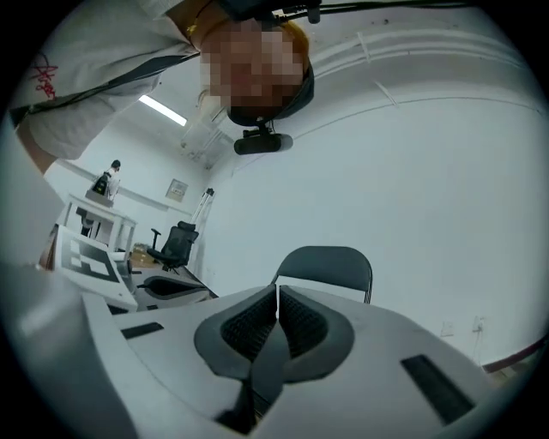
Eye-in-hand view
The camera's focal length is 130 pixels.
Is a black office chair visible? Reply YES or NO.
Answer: YES
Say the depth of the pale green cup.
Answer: The camera can't see the pale green cup from here.
